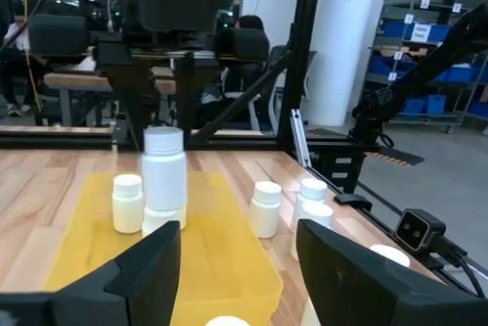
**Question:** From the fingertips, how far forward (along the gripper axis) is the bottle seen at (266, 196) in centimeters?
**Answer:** 28.4cm

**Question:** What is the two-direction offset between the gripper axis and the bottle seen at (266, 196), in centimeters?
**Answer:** right 5.8cm / down 10.6cm

